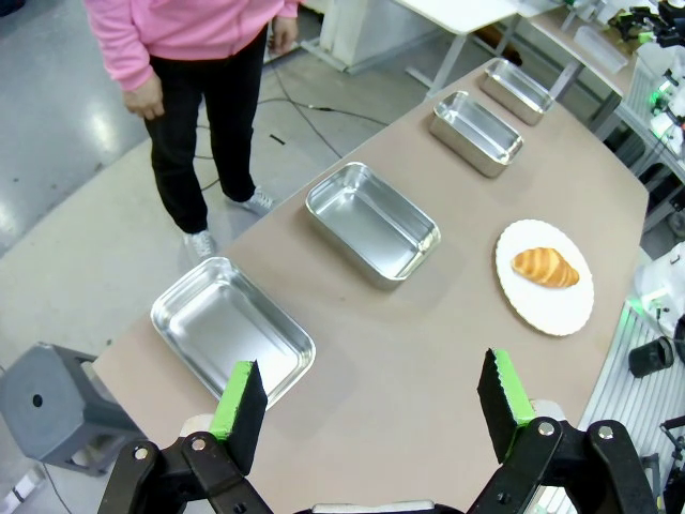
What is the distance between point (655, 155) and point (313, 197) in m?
1.704

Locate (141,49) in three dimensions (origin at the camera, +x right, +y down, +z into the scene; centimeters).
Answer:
(-39.5, -41.9, 61.2)

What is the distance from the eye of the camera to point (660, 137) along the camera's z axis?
1.198 m

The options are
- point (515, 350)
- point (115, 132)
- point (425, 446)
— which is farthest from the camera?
point (115, 132)

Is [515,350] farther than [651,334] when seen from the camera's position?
No

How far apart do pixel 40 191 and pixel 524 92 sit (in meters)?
2.016

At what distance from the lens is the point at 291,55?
6.976 feet

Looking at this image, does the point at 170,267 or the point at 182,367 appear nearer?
the point at 182,367

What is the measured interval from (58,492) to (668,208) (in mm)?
3239

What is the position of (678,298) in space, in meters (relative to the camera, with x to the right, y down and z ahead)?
(0.889, 0.094, 0.748)

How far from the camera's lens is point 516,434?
0.095 m

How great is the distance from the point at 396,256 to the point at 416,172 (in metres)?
0.185

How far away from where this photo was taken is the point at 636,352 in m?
0.754

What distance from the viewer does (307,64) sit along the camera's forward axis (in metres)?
2.107

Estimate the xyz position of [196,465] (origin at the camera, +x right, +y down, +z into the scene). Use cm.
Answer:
(-3.7, 5.1, 8.4)

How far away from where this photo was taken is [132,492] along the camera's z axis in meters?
0.073

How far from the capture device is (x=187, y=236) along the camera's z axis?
1431 millimetres

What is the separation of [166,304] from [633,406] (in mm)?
1007

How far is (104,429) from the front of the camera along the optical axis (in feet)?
2.708

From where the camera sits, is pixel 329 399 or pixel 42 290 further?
pixel 42 290

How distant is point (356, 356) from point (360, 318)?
0.054m

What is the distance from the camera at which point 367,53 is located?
2.106 metres

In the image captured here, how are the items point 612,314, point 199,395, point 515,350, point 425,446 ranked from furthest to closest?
1. point 612,314
2. point 515,350
3. point 425,446
4. point 199,395
